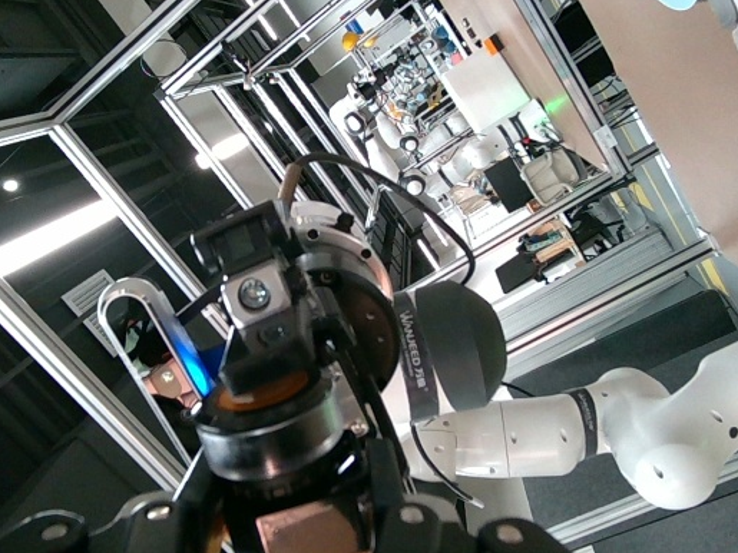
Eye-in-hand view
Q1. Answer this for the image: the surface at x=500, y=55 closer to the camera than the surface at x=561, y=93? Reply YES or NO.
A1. NO

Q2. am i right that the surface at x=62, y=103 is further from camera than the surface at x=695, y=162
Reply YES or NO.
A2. YES

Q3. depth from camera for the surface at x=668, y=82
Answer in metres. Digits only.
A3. 1.00

